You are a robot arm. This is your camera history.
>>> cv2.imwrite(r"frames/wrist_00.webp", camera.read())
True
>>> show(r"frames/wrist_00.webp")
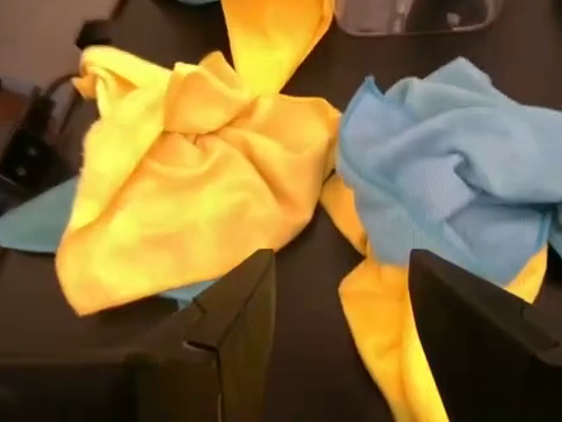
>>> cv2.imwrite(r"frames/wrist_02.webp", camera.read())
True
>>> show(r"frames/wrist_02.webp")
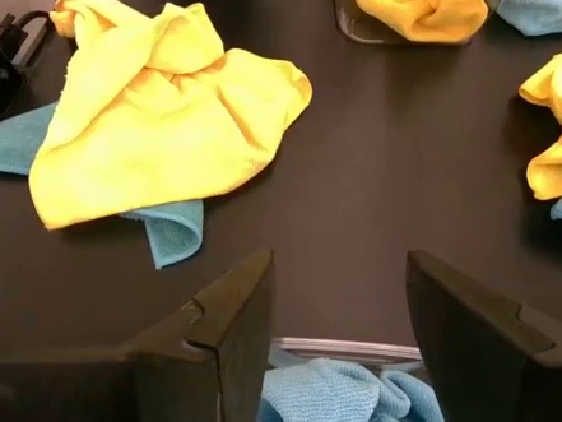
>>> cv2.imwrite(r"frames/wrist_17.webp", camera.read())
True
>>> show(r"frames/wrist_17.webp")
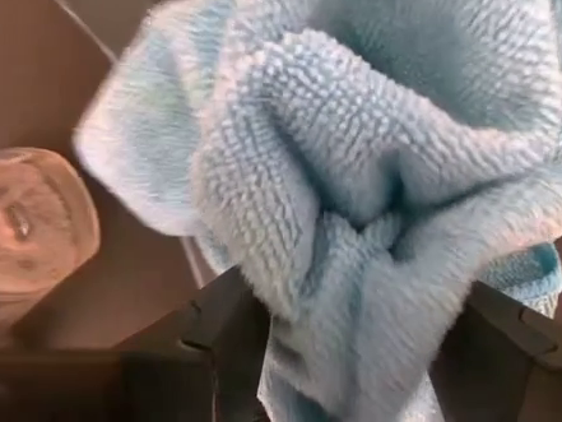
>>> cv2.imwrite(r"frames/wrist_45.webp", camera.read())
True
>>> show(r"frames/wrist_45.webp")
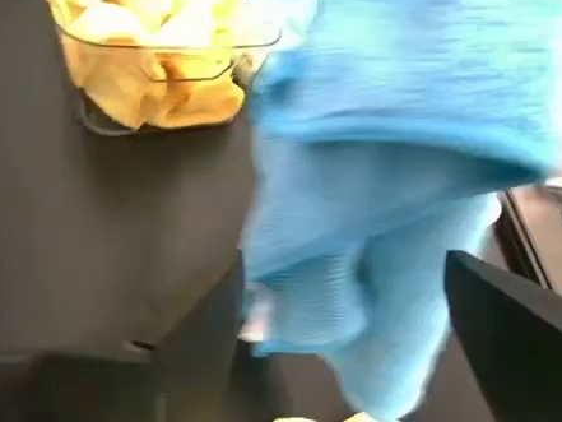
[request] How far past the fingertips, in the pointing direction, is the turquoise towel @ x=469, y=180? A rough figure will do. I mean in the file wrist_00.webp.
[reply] 6 in
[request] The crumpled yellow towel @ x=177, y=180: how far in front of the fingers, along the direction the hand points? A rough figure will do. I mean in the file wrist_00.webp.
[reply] 7 in
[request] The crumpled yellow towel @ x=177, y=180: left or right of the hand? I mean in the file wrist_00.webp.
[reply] left
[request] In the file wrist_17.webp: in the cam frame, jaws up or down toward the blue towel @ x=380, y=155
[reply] up
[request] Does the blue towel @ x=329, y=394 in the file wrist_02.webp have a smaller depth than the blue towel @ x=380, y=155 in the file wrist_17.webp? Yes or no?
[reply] no
